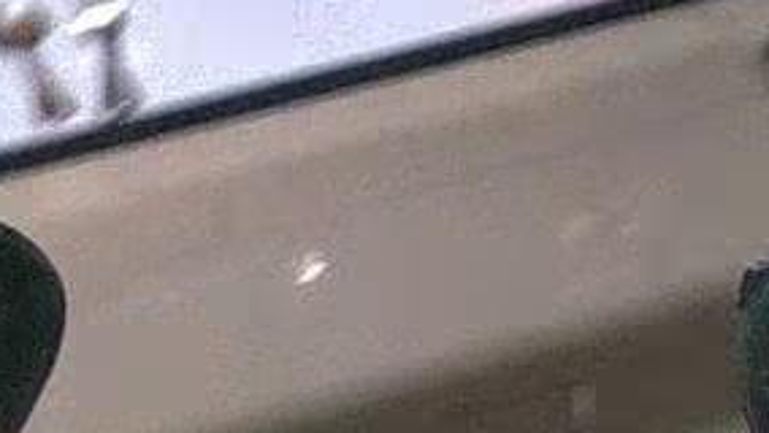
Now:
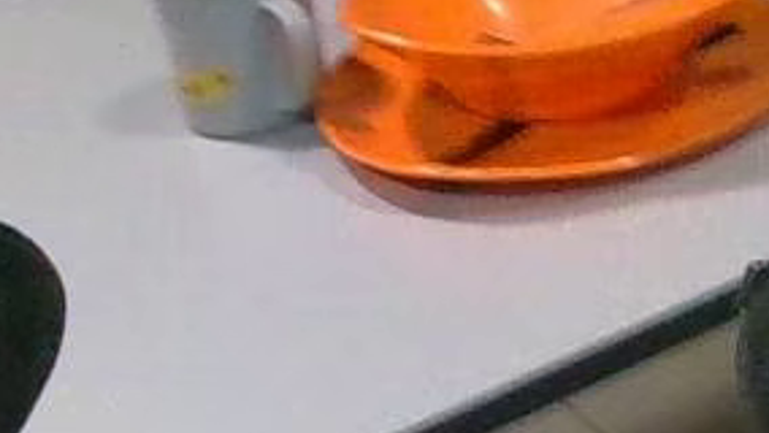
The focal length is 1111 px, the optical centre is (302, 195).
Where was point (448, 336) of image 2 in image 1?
[497, 5]
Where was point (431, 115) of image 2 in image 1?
out of view
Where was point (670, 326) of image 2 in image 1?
[637, 3]
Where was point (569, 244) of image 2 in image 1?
out of view
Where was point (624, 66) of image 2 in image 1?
out of view
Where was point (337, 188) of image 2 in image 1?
out of view
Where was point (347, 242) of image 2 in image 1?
out of view
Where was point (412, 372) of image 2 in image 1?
[471, 19]
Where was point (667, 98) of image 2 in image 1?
out of view
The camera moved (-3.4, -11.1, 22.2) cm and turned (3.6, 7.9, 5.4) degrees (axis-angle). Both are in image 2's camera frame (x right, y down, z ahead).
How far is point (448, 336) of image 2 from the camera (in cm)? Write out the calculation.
In image 1: (497, 5)
Lens distortion: small
With the camera's turn undone = (497, 5) rotated by (-3.6, -7.9, -5.4) degrees = (326, 68)
Disparity in y = 68 − 336 = -268 px
Pixels from centre = 68 − 195 = -127 px
Depth = (focal length × move down − pixels from centre × move ahead) ÷ disparity = (1111 × (-11.1) − (-127) × 22.2) ÷ (-268) = (-12332.1 − (-2819.4)) ÷ (-268) = -9512.7 ÷ (-268) = 35.5 cm
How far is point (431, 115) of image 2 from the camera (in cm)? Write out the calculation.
In image 1: out of view, so can't triangulate
Estimated depth ≈ 48.1 cm
